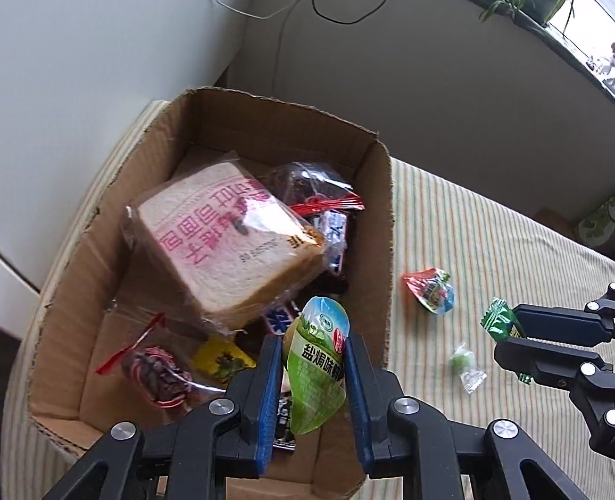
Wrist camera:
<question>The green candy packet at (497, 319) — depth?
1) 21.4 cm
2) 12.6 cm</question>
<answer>2</answer>
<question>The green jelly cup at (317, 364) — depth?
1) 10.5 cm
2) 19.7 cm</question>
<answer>1</answer>
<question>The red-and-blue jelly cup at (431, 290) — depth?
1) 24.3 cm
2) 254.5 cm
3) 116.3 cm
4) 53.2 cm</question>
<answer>1</answer>
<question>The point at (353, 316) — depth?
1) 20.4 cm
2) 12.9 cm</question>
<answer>1</answer>
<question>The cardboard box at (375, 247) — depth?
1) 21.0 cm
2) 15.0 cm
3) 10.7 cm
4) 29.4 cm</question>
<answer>1</answer>
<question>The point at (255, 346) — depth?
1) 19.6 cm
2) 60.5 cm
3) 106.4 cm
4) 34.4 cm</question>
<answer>1</answer>
